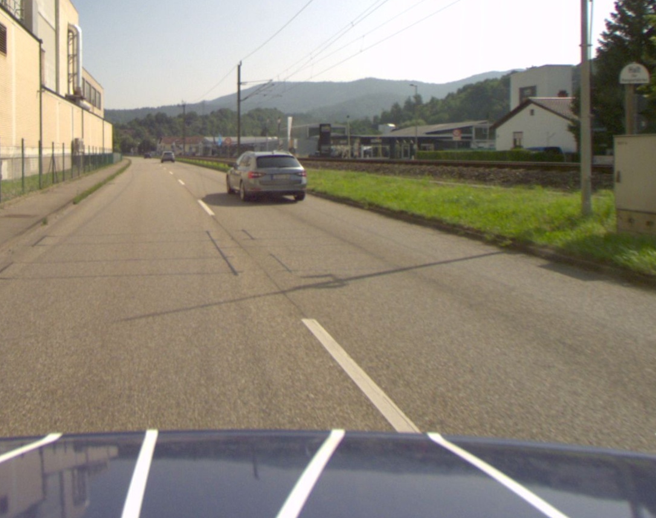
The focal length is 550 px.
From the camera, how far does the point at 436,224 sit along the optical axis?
11.3 metres

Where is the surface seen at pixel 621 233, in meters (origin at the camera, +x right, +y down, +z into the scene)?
(3.68, -0.46, 9.07)

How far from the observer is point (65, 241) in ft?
31.3

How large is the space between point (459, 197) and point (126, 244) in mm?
7968

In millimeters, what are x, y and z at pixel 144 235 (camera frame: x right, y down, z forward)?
(-3610, -376, 10474)

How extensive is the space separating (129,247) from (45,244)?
1.68 meters

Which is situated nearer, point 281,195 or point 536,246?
point 536,246

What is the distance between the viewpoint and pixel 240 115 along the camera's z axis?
51570mm

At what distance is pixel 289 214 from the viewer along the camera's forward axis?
14.3 metres

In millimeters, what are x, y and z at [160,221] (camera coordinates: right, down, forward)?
(-3914, -767, 12522)

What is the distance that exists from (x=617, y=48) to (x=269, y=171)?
3604 centimetres

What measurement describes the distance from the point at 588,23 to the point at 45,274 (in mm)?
9030

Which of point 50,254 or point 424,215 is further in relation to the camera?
point 424,215

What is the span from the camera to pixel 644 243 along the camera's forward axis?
8.76m

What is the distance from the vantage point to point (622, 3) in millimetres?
43037

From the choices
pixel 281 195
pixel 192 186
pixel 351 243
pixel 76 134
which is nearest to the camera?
pixel 351 243

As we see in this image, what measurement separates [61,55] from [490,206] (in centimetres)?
3711

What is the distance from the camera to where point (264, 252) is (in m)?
9.22

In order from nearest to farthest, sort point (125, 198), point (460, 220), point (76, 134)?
point (460, 220) < point (125, 198) < point (76, 134)

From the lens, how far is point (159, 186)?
23778 mm

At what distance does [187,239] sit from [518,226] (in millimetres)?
5528

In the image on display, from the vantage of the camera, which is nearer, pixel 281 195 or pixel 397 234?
pixel 397 234

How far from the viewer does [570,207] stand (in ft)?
38.1
